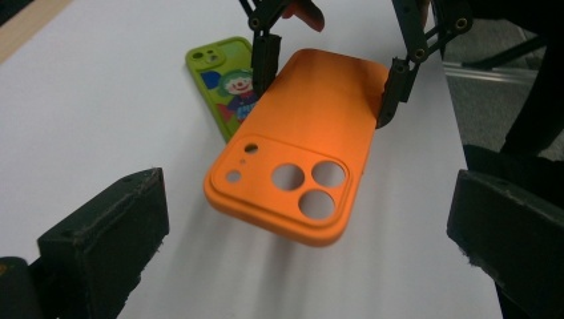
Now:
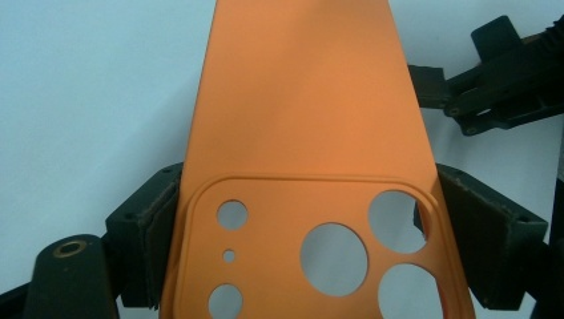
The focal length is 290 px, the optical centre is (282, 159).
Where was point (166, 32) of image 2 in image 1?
[99, 147]
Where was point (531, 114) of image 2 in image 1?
moved
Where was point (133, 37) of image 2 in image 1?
[69, 163]
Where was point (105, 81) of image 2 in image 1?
[54, 213]
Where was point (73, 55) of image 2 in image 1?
[15, 200]
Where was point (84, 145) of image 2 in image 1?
hidden
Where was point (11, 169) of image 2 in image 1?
out of view
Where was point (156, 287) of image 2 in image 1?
on the gripper
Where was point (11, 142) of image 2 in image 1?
out of view
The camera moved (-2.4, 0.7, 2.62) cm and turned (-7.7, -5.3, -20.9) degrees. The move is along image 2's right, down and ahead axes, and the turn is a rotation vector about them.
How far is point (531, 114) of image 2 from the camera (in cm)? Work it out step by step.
Match in image 1: it moved, so can't triangulate
Estimated depth ~ 14.1 cm
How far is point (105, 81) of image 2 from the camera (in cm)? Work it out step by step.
Match in image 1: (54, 213)
Lens distortion: small
With the camera's turn undone = (54, 213) rotated by (7.7, 5.3, 20.9) degrees = (96, 98)
Shift in y = 98 - 81 = 17 px
Pixels from centre = 98 - 159 = -61 px
Depth = (focal length * move down - pixels from centre * move ahead) / shift = (290 * 0.7 - (-61) * 2.62) / 17 = (203 - (-159.82)) / 17 = 362.82 / 17 = 21.3 cm
